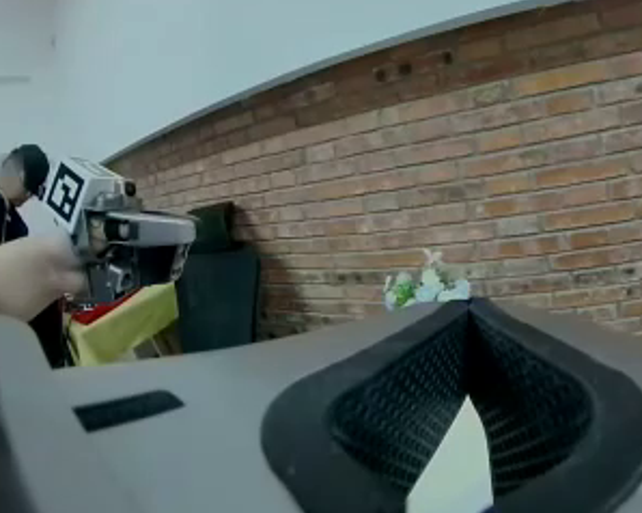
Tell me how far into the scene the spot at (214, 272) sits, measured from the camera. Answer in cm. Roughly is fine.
135cm
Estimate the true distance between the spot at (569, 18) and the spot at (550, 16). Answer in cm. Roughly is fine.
5cm
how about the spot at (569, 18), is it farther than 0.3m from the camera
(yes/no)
yes
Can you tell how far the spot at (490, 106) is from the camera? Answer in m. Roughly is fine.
0.64m
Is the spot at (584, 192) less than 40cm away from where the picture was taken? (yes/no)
no
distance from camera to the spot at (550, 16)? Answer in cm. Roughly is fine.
45cm
